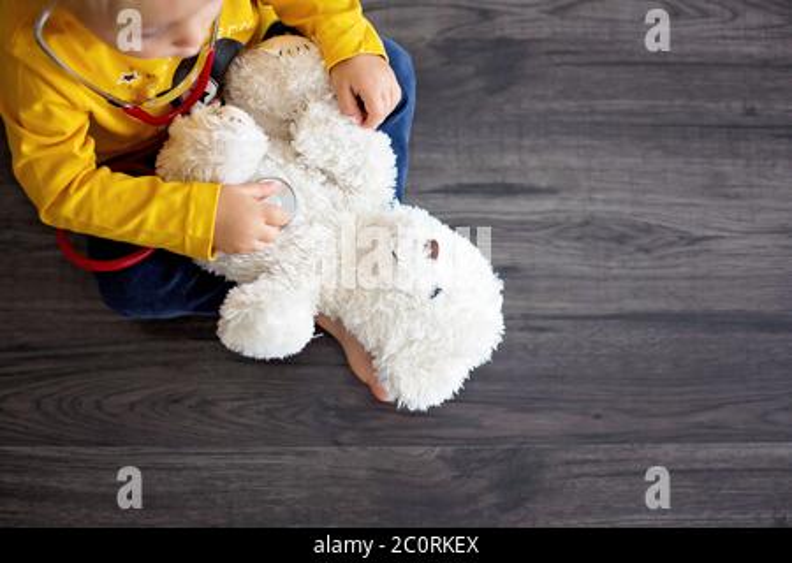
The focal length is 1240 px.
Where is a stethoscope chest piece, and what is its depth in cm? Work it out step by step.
Position in the image: (284, 197)
Edges: (271, 178), (293, 220)
Span in pixels = sqrt((293 - 271)^2 + (220 - 178)^2) = 47 px
Real span: about 4.2 cm
Distance = focal length * real span / span in pixels = 1240 * 4.2 / 47 = 110.8 cm
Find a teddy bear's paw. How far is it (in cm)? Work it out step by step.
Position in the image: (212, 146)
Edges: (157, 159), (266, 136)
Span in pixels = sqrt((266 - 157)^2 + (159 - 136)^2) = 111 px
Real span: about 9.8 cm
Distance = focal length * real span / span in pixels = 1240 * 9.8 / 111 = 109.5 cm
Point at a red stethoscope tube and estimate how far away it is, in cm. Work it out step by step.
Position in the image: (154, 122)
Edges: (87, 270), (210, 50)
Span in pixels = sqrt((210 - 87)^2 + (270 - 50)^2) = 252 px
Real span: about 24.2 cm
Distance = focal length * real span / span in pixels = 1240 * 24.2 / 252 = 119.1 cm
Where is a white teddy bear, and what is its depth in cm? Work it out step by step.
Position in the image: (337, 233)
Edges: (227, 74), (460, 387)
Span in pixels = sqrt((460 - 227)^2 + (387 - 74)^2) = 390 px
Real span: about 34.3 cm
Distance = focal length * real span / span in pixels = 1240 * 34.3 / 390 = 109.1 cm
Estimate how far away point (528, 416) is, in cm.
130.3
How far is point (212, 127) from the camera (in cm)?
108.1
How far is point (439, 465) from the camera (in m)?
1.294
